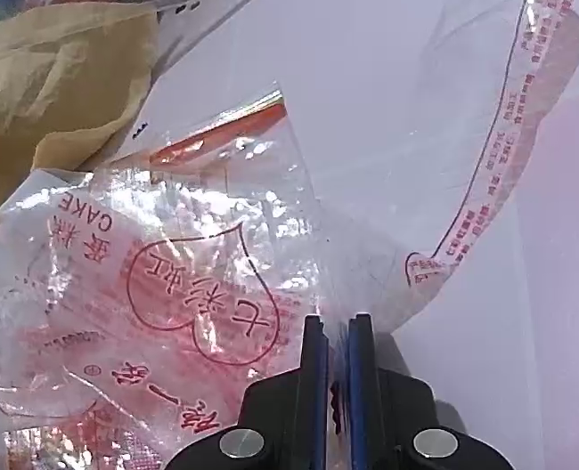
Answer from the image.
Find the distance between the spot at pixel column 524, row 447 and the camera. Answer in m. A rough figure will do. 0.09
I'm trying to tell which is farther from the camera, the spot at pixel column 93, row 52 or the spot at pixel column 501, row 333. spot at pixel column 93, row 52
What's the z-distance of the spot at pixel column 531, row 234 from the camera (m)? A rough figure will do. 0.10
